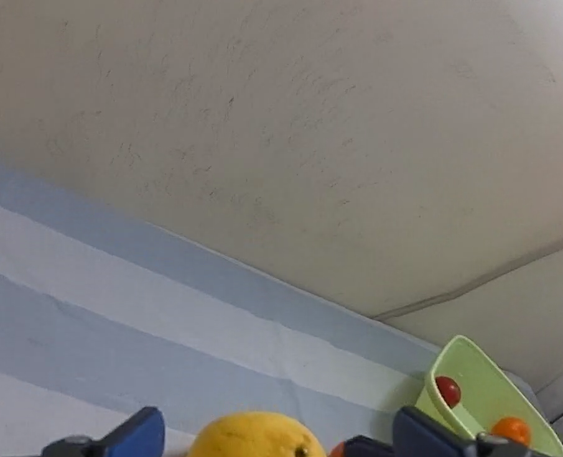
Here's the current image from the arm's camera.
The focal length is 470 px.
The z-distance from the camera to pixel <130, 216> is 0.33 m.
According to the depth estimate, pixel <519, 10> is 0.29 m from the camera.
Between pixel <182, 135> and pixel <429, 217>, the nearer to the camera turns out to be pixel <182, 135>.
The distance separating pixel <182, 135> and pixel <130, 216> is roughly 0.07 m.
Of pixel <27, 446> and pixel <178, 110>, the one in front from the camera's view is pixel <27, 446>.
